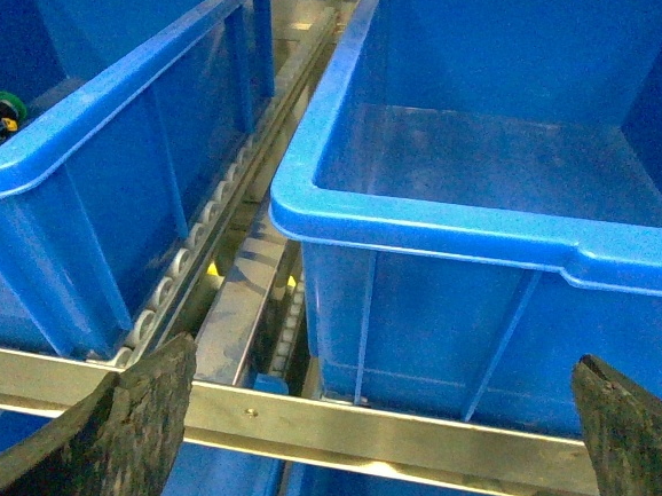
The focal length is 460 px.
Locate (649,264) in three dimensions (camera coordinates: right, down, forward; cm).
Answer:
(10.6, 0.5, 14.8)

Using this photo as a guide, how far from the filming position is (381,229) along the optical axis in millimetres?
166

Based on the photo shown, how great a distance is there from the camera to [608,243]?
15.5 centimetres

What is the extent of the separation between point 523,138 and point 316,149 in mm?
453

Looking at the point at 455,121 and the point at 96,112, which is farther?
the point at 455,121

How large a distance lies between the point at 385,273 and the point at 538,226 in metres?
0.063

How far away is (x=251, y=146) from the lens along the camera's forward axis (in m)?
0.512

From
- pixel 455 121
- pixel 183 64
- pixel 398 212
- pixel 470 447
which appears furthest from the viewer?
pixel 455 121

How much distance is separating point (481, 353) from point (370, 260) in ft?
0.292

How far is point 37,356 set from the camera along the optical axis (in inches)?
11.46

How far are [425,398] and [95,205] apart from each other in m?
0.223

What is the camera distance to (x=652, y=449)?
0.078m

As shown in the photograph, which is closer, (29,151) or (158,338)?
(29,151)

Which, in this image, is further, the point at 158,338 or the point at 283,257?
the point at 283,257

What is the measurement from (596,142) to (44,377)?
62.2 centimetres

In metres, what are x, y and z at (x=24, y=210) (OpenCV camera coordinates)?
(-0.140, -0.017, 0.211)

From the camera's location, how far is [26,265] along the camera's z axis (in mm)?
242

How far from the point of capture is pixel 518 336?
209 millimetres

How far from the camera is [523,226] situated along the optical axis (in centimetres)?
16.1

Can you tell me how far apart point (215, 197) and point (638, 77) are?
1.672 ft

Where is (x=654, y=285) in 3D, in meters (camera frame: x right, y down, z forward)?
(0.112, 0.013, 0.154)

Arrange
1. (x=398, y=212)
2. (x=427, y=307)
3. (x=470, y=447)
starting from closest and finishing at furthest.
(x=398, y=212), (x=427, y=307), (x=470, y=447)

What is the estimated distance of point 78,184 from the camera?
9.46 inches
